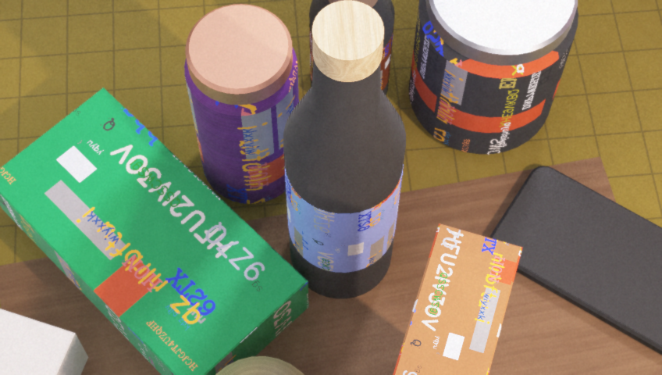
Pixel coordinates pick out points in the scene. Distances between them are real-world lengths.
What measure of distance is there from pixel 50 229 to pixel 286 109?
0.493 feet

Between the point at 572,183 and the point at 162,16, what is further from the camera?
the point at 162,16

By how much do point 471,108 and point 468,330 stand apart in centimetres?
22.9

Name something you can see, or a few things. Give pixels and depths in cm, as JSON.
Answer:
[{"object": "jar", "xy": [241, 99], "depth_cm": 61.0}]

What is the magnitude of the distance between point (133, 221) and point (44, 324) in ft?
0.247

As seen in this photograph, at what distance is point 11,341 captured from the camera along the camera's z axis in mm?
635

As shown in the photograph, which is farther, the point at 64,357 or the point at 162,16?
the point at 162,16

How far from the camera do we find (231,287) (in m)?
0.651

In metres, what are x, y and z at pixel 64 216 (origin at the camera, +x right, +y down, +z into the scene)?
(-0.149, 0.016, 0.669)

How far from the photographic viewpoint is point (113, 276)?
0.653m

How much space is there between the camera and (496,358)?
0.676 metres

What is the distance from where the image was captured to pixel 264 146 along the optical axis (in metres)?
0.654

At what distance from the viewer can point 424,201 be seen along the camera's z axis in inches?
28.36

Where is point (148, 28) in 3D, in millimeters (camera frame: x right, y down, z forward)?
(-118, -103, 776)

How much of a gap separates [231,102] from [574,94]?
0.250 metres

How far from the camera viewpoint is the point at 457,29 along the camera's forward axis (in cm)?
64.1

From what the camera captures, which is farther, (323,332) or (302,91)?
(302,91)

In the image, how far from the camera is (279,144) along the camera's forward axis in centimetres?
66.1
